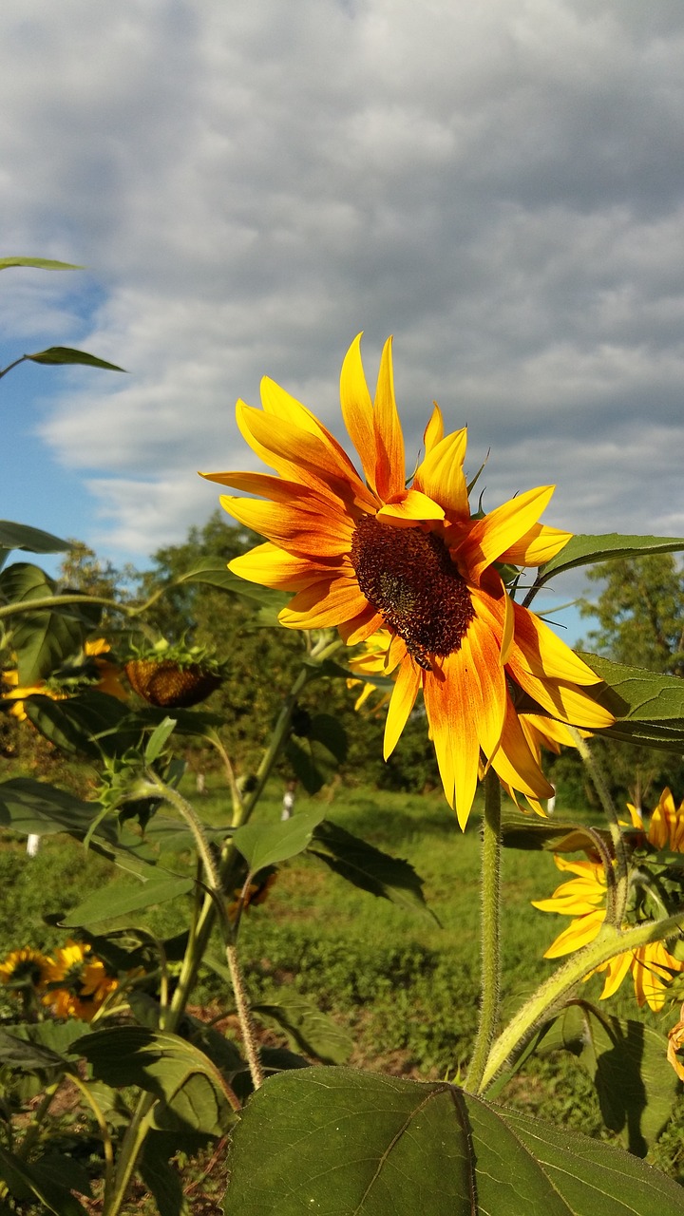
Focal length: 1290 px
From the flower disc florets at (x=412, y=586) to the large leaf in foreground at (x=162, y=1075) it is 27.1 cm.
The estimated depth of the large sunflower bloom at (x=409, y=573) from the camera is 43.2 cm.
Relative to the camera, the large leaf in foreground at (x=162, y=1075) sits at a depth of 56.7 cm.
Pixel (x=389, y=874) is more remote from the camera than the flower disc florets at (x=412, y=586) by 24.4 cm.
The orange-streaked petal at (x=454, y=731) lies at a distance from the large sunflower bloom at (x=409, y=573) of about 5.5 cm.
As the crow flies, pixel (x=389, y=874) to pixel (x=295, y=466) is 31.1 cm.
